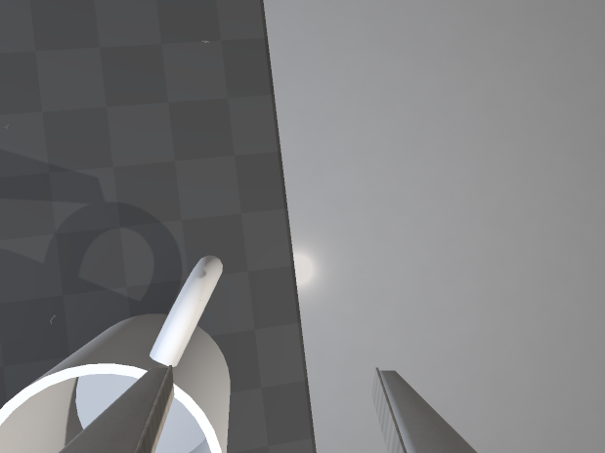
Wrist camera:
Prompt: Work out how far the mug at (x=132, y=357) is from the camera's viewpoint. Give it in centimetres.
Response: roughly 12.9cm

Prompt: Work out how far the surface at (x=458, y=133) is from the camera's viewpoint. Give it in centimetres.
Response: roughly 101.9cm

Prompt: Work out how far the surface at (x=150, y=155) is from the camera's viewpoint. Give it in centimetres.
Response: roughly 19.8cm

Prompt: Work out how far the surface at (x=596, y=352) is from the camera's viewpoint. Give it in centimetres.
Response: roughly 106.4cm

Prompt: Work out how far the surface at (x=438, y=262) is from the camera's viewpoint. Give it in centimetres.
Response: roughly 100.4cm

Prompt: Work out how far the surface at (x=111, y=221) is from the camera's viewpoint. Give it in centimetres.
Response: roughly 19.5cm

